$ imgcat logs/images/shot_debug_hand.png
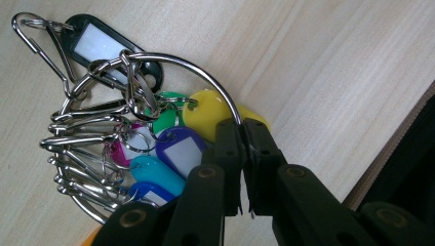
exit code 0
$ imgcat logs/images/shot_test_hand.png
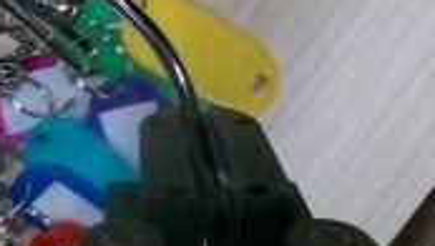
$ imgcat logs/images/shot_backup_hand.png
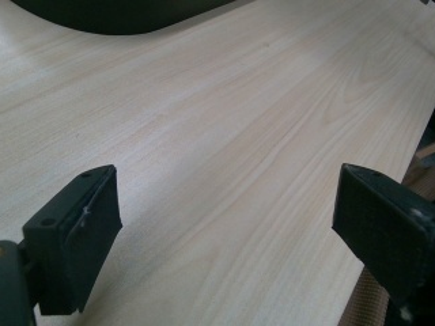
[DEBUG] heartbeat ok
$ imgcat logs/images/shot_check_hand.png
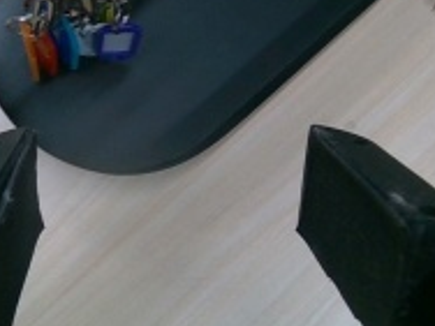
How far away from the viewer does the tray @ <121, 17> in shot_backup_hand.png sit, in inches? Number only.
7.0
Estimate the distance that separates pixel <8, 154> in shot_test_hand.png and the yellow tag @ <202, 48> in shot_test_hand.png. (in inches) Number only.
2.3
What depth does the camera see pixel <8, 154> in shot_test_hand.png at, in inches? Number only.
5.5
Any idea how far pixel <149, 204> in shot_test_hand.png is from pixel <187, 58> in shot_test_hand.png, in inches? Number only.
2.9
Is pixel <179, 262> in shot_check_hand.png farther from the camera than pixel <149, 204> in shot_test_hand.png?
yes
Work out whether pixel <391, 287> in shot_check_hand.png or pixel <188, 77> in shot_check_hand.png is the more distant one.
pixel <188, 77> in shot_check_hand.png
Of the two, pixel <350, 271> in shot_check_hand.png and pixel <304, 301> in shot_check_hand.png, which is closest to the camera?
pixel <350, 271> in shot_check_hand.png
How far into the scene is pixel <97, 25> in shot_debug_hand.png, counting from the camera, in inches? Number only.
3.8
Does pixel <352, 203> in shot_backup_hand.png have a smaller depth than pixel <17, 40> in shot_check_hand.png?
yes
